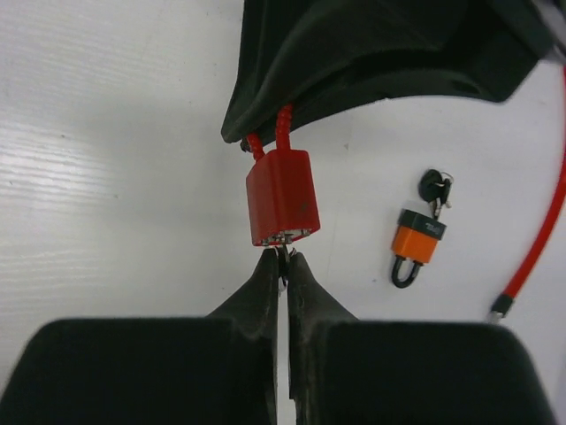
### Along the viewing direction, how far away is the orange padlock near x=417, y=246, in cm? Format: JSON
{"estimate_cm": 31.9}

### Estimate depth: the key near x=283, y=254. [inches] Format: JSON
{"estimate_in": 5.4}

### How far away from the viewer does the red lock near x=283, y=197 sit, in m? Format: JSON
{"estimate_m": 0.122}

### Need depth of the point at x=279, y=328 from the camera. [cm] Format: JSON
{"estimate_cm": 8.8}

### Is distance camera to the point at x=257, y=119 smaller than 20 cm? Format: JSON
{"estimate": true}

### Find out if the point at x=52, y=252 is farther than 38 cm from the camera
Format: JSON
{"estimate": false}

